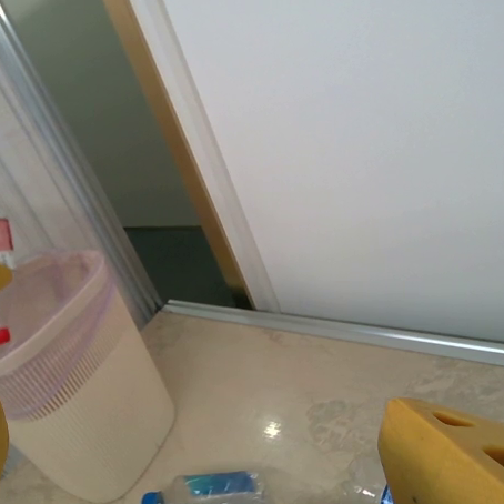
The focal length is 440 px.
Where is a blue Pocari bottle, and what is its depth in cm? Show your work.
Location: (195, 501)
Endpoints: (141, 502), (265, 498)
Apparent size = sqrt((265 - 141)^2 + (502 - 498)^2) = 124 px
True size ≈ 15.9 cm
Depth = focal length * true size / apparent size = 440 * 15.9 / 124 = 56.4 cm
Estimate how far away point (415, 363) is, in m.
0.627
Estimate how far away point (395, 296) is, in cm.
73.2
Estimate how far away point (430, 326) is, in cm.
72.3
